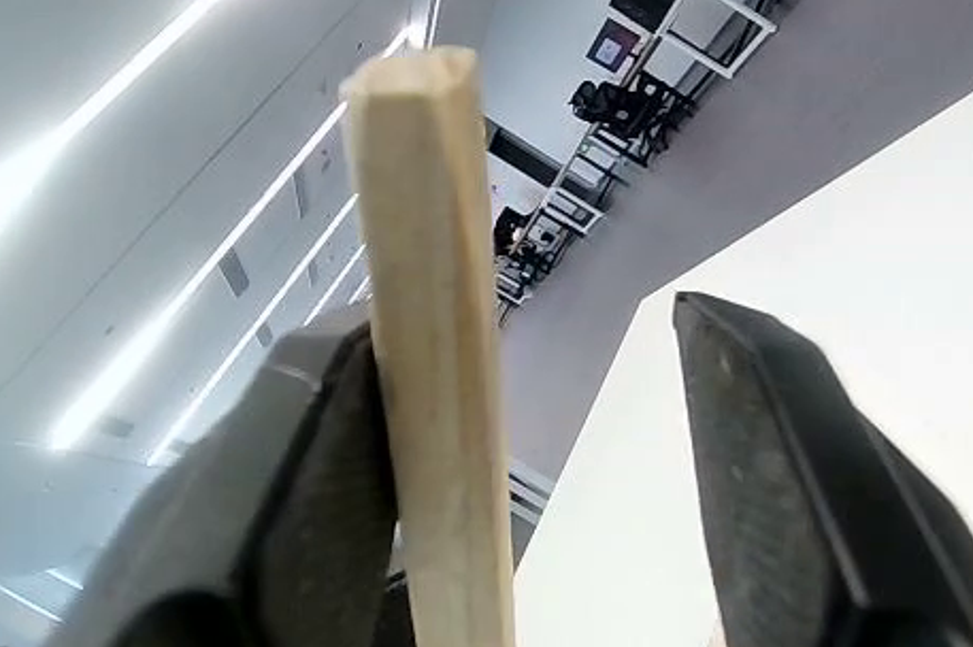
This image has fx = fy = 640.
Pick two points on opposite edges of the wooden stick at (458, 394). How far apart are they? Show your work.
Physical span: about 1.4 cm
Opposite edges: (385, 401), (499, 391)
Span in pixels = sqrt((499 - 385)^2 + (401 - 391)^2) = 114 px
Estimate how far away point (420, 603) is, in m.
0.093
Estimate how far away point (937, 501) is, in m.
0.061
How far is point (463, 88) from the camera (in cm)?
7.1
